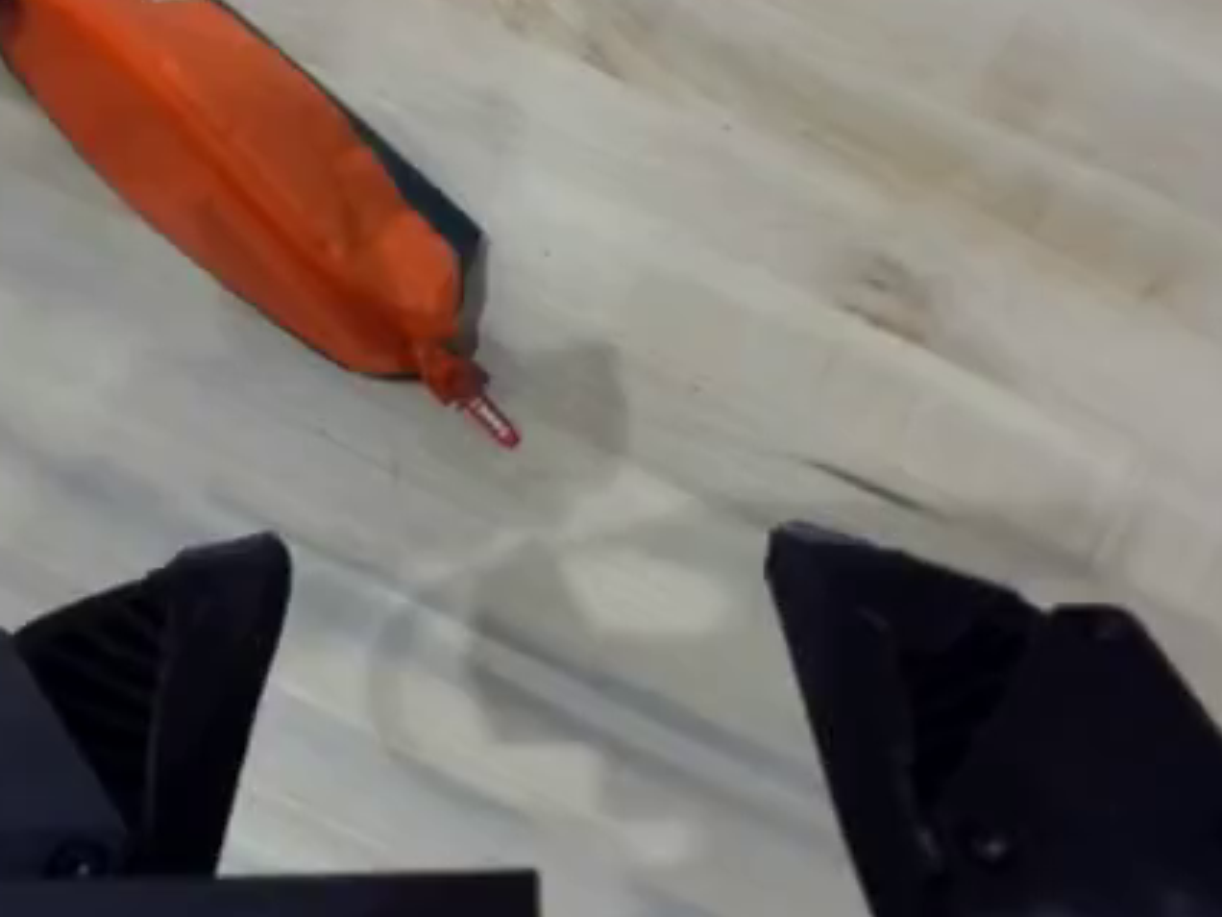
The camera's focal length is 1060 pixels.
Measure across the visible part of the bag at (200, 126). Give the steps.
Real span ~ 8.2 cm
Edges: (141, 215), (264, 34)
Span in the image = sqrt((264 - 141)**2 + (215 - 34)**2) = 219 px
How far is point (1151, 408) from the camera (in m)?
0.412
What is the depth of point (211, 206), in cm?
36.3
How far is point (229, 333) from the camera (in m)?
0.434
